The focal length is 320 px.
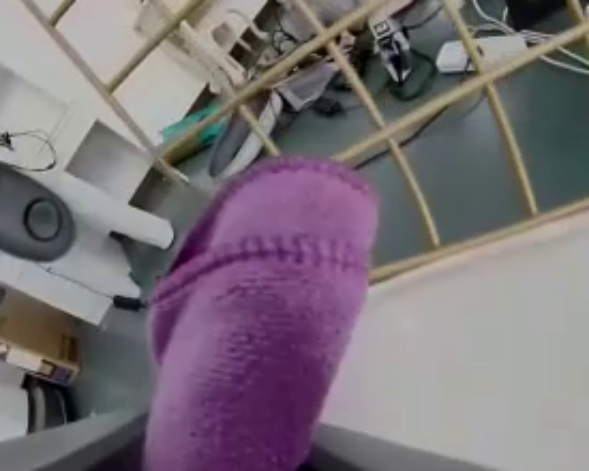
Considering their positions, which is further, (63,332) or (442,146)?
(63,332)

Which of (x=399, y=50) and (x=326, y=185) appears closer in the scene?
(x=326, y=185)

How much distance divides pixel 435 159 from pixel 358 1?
0.794 m

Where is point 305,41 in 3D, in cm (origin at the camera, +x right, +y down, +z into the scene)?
(7.8, -82.6, 131.0)

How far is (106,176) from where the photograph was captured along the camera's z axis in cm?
189.2

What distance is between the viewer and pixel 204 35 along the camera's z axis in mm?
1744

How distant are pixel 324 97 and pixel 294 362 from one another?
119.8 centimetres

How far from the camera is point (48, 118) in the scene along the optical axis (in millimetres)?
1462

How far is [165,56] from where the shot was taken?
1914 millimetres

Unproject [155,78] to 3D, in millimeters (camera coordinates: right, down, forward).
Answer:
(-875, -1074, 1903)

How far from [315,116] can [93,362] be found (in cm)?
155.1

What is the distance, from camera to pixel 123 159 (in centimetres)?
194.1

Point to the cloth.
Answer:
[249,352]

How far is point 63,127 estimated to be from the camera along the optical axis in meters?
1.247

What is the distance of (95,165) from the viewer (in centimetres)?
182.7

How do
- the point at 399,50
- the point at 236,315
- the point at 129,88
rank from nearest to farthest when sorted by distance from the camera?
the point at 236,315 < the point at 399,50 < the point at 129,88

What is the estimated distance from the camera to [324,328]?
0.065 m

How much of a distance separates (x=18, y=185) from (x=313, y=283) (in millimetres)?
1248
